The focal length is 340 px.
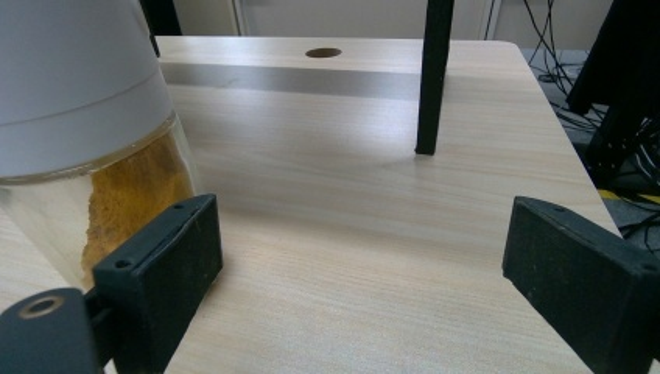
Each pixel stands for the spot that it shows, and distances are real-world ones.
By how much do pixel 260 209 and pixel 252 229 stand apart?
22 millimetres

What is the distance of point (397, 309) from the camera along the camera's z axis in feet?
0.606

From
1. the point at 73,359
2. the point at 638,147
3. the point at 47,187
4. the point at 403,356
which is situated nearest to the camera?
the point at 73,359

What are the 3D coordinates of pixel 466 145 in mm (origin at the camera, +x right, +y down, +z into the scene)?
(129, -38, 318)

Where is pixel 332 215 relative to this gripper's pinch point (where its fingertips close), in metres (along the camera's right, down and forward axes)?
(-0.007, 0.015, 0.136)

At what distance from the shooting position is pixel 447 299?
18.7 centimetres

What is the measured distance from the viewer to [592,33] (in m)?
1.199

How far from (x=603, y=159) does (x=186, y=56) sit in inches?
55.00

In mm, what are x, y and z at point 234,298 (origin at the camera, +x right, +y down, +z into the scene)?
(-55, 65, 195)

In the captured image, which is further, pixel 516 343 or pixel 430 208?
pixel 430 208

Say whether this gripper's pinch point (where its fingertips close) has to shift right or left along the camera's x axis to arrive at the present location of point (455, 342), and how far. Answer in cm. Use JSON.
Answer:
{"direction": "right", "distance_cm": 5.4}

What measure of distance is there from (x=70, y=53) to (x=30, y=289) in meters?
0.178

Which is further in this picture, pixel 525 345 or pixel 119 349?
pixel 525 345

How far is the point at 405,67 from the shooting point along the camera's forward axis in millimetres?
502

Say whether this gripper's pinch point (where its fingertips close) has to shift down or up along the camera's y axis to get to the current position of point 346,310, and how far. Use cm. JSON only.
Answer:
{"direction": "down", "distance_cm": 6.1}

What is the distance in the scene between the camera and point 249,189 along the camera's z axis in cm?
27.9

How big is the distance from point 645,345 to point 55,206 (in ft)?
0.582

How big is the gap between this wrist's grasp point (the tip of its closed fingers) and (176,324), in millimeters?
62

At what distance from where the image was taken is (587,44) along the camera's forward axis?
122.5 centimetres

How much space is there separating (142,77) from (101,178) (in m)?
0.042

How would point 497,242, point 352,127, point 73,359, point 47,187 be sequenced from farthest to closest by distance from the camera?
point 352,127, point 497,242, point 47,187, point 73,359

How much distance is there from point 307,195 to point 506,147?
0.193 meters

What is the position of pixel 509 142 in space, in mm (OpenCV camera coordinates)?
(171, -42, 320)

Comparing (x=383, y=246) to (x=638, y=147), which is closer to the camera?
(x=383, y=246)

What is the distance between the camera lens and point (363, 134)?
1.127 feet

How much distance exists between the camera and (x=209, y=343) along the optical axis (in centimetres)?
17.4

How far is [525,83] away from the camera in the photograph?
439mm
